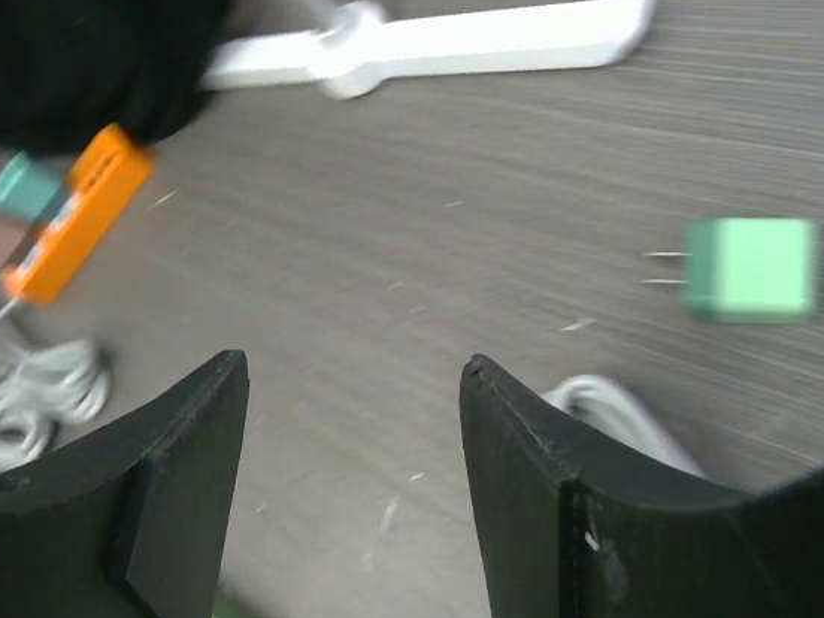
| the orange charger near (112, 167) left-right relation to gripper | left |
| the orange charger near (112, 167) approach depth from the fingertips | 32 centimeters |
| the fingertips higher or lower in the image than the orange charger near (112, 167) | lower |
